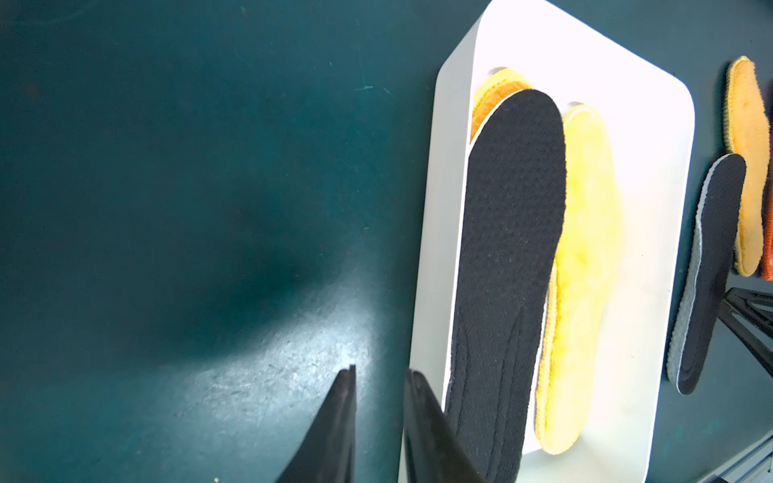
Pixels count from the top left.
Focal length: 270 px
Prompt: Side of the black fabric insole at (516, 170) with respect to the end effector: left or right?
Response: right

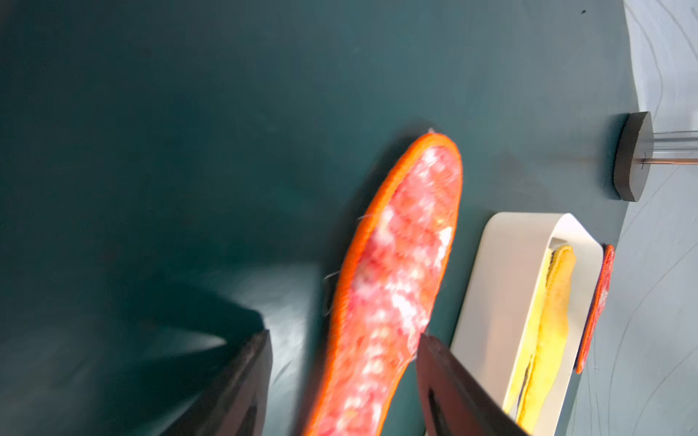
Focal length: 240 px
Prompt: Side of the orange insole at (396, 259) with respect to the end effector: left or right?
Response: right

